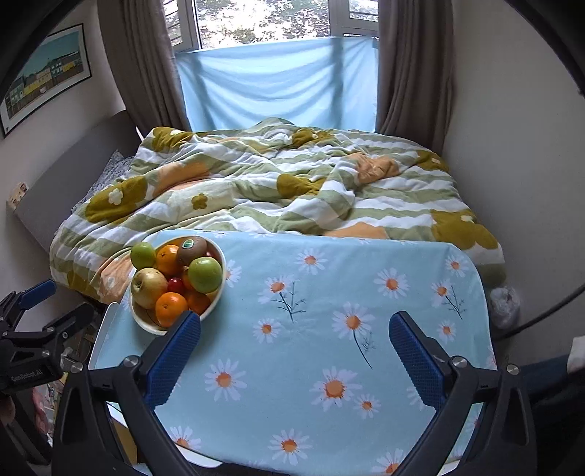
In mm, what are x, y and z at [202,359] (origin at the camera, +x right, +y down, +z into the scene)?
(-136, 164, 292)

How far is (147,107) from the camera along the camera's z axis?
1.049 m

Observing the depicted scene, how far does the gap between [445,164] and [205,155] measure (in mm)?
1161

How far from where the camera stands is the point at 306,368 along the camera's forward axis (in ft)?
0.915

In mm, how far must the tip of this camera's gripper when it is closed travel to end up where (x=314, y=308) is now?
215

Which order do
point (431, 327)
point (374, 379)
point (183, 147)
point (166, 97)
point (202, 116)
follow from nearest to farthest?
point (374, 379) → point (431, 327) → point (183, 147) → point (166, 97) → point (202, 116)

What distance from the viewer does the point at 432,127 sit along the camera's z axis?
105.3 centimetres

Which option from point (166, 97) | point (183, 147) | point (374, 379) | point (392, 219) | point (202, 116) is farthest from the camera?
point (202, 116)

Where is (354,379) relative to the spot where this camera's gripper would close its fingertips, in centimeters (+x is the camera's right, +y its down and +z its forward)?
(8.3, 13.9, 13.3)

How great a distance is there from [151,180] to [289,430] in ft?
3.213

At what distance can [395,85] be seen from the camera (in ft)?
3.065

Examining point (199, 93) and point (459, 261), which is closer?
point (459, 261)

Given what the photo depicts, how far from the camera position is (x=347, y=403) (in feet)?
0.792

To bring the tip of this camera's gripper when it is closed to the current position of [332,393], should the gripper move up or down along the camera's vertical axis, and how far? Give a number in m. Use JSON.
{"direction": "down", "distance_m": 0.154}

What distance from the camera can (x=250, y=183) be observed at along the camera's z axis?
0.799 m

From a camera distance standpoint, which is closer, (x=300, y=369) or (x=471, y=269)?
(x=300, y=369)

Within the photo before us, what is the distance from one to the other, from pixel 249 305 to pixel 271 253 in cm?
10.9

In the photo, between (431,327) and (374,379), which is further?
(431,327)

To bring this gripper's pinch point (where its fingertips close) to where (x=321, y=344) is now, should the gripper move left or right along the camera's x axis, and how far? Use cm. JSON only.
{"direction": "right", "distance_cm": 4.0}

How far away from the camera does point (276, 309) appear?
1.114ft

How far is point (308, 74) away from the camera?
1089 millimetres

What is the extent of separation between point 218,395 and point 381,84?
1.503 metres

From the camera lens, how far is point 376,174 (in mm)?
826

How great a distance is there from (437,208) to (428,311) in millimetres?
519

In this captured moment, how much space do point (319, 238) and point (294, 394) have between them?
0.904 feet

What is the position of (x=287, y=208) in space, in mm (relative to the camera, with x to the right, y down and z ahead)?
(-15, -127, 679)

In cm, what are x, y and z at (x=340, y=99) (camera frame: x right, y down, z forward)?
(31.0, -97.8, 120.2)
